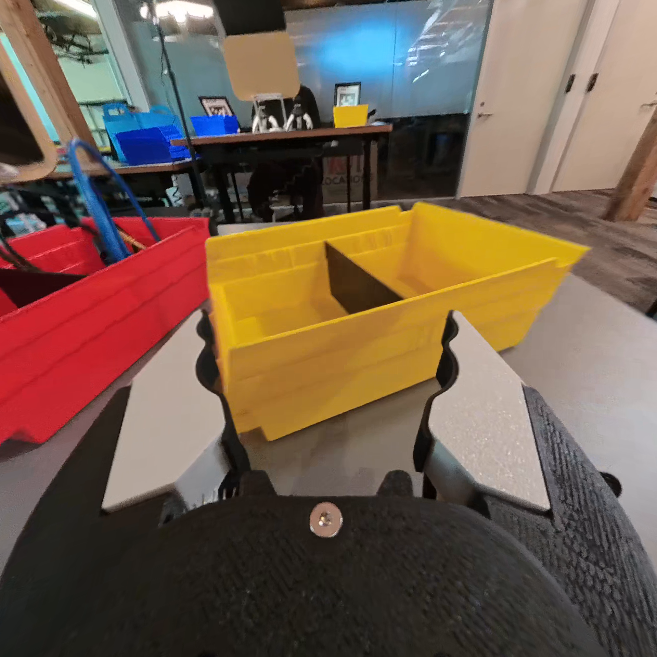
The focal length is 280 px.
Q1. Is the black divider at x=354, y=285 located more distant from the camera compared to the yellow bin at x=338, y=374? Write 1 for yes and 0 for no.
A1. 1

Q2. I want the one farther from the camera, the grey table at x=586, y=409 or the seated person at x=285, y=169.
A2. The seated person, I'd say.

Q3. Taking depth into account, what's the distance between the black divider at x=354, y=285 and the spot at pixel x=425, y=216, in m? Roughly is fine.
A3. Best guess: 0.15 meters.

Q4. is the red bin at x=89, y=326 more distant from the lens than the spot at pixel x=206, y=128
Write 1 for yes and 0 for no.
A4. 0

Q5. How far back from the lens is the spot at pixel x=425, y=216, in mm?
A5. Roughly 356 millimeters from the viewpoint.

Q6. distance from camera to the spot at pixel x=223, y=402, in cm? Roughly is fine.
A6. 8 centimeters or so.

